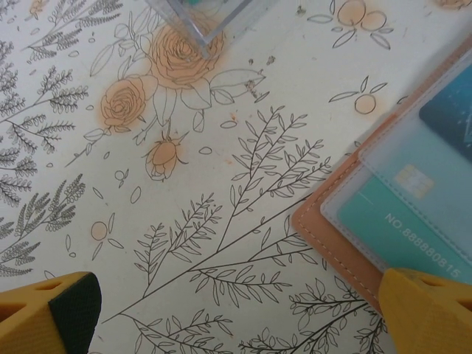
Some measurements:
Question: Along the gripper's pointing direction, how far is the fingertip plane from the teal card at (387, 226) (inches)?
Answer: 0.6in along the approach axis.

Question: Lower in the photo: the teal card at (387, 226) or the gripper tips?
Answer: In the photo, the gripper tips appear lower than the teal card at (387, 226).

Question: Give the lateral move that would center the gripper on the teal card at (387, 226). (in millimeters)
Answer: Roughly 52mm to the right.

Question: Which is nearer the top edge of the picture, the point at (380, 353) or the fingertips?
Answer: The fingertips are nearer the top of the picture than the point at (380, 353).

